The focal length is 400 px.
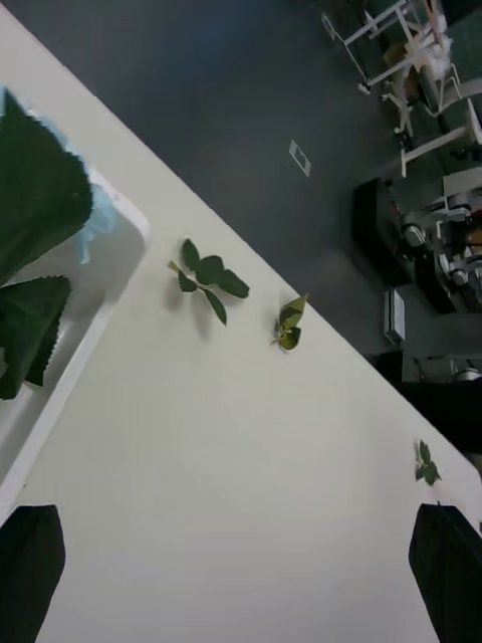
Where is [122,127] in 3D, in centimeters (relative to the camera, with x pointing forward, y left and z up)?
(44.6, 13.3, 22.2)

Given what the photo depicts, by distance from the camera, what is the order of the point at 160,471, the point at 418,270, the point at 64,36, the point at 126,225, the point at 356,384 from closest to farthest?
the point at 126,225 < the point at 160,471 < the point at 356,384 < the point at 64,36 < the point at 418,270

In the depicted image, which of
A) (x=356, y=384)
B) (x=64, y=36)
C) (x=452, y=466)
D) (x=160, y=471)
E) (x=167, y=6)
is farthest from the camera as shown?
(x=167, y=6)

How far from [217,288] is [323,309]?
185.4 centimetres

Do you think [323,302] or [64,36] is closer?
[64,36]

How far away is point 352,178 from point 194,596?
323.5 cm

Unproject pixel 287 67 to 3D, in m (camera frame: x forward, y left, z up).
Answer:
(2.678, -0.335, 1.745)

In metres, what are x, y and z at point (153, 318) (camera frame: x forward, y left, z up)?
(0.420, 0.091, 0.003)

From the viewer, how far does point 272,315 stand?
586 millimetres

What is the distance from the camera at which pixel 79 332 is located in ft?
1.07

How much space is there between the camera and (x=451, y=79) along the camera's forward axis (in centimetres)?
427.2

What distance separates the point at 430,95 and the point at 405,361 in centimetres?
337.3

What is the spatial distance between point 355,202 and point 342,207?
0.26m

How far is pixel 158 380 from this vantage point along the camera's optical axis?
407 mm

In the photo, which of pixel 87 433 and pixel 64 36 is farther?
pixel 64 36

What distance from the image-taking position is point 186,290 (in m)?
0.42

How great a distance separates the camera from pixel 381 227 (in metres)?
2.82

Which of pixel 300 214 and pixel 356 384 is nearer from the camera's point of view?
pixel 356 384

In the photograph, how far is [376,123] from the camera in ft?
13.17

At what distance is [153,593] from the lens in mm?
349

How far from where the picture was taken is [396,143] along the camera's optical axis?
4436 mm

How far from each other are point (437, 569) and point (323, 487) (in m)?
0.53

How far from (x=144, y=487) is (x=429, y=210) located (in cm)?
308.8
